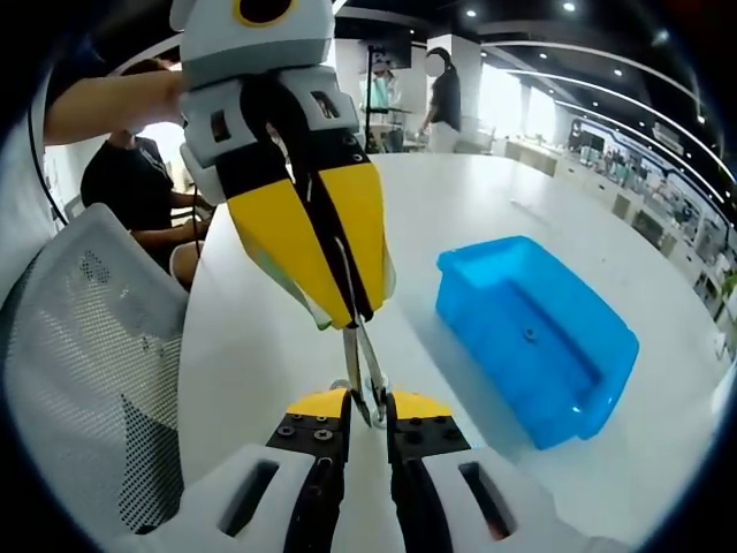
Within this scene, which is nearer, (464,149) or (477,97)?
(464,149)

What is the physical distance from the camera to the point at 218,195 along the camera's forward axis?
7.1 centimetres

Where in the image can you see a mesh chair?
[81,381]

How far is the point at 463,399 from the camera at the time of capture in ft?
0.47

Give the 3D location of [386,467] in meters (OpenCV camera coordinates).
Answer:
(0.010, 0.107, 0.112)

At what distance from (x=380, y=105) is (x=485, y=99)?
10.106ft

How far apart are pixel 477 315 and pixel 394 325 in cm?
6.9

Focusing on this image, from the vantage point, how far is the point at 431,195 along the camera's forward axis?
425 millimetres

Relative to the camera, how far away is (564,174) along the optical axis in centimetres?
174.6

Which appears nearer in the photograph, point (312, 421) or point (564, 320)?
point (312, 421)

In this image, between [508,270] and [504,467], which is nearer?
[504,467]

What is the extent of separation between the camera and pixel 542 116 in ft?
10.26

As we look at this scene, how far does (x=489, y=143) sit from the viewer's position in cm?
213.6

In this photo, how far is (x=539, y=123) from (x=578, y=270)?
17.433ft

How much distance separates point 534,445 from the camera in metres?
0.11

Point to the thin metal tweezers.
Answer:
(363, 373)

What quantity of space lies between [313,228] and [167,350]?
222mm

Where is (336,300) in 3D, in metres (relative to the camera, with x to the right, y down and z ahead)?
(-0.009, 0.005, 0.069)

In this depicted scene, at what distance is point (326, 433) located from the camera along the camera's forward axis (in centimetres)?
7.2
